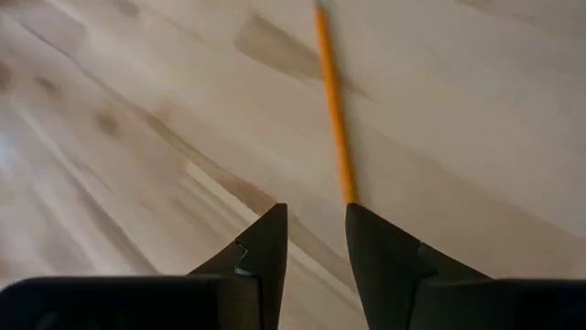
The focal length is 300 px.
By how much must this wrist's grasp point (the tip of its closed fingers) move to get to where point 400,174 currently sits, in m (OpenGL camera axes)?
(0.049, 0.015, -0.056)

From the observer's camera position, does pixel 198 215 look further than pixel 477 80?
Yes

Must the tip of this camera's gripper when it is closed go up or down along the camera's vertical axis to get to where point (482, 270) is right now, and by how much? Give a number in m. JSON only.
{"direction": "down", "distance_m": 0.032}

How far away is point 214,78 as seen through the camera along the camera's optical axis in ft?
0.75

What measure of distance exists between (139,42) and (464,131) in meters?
0.28

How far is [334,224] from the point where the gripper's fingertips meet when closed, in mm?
70

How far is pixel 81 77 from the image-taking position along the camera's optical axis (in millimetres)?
300

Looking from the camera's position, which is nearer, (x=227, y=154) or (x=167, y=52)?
(x=227, y=154)

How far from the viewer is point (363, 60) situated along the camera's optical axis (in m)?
0.18

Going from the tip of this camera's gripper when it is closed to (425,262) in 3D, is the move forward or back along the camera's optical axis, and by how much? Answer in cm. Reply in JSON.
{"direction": "back", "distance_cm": 4.5}

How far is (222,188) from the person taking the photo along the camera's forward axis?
21.2 centimetres

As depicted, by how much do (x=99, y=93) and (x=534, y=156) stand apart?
0.34 metres

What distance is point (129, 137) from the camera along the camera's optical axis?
25.9cm

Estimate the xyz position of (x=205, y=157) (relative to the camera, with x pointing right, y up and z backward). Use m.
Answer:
(-0.067, 0.008, -0.222)

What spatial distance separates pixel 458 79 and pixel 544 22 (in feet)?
0.15

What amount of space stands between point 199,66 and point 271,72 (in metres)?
0.07

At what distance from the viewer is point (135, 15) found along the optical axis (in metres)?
0.28

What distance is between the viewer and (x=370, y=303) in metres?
0.08

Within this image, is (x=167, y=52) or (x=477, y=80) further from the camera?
(x=167, y=52)

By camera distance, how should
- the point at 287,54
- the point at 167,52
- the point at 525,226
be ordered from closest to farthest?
the point at 525,226 → the point at 287,54 → the point at 167,52

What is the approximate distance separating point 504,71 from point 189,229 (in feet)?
0.72

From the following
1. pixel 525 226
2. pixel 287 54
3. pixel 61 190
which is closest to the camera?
pixel 525 226

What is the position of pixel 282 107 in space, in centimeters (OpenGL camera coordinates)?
(-0.8, 4.0, -20.1)

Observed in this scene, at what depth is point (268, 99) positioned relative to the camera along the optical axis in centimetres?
20.6

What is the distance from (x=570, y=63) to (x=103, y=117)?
341 mm

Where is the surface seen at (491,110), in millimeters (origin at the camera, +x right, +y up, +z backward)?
(101, 29, -152)

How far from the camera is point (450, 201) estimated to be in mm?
154
